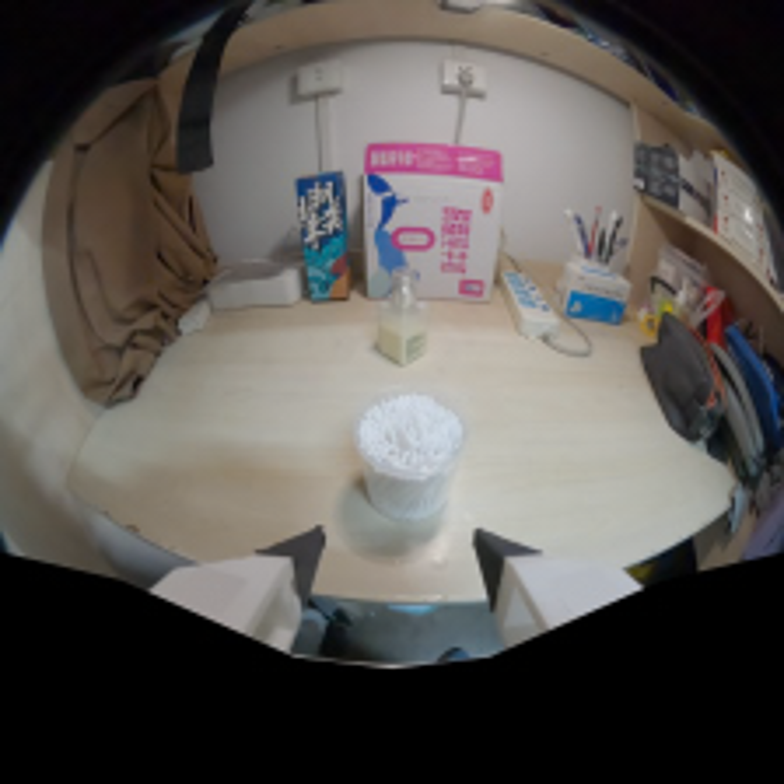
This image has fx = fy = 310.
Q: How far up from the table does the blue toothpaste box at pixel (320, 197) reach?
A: 9 inches
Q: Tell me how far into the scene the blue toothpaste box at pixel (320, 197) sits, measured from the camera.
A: 16 inches
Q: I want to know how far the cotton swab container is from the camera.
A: 8 inches
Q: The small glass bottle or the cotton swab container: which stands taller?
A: the small glass bottle
